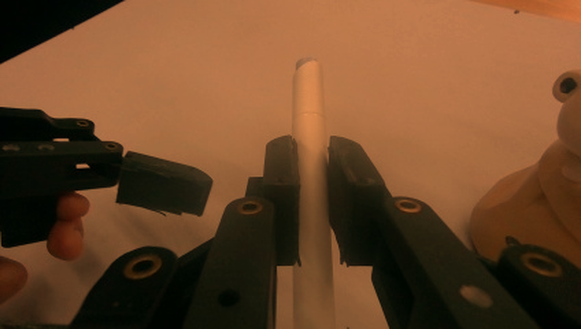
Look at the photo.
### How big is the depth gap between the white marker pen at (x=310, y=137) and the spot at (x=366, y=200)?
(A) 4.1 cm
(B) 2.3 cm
B

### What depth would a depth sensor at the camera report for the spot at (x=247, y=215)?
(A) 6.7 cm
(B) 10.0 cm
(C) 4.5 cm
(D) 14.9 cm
A

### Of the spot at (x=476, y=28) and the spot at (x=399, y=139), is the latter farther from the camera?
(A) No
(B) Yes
A

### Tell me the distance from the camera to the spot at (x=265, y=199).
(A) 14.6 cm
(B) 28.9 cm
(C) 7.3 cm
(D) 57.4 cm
C

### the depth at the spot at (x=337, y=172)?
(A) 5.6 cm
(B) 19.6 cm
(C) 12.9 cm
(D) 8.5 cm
D

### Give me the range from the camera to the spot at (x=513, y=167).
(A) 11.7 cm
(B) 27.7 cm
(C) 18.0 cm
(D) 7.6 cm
C

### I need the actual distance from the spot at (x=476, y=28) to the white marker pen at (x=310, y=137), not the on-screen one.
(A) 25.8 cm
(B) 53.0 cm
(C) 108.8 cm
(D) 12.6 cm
A

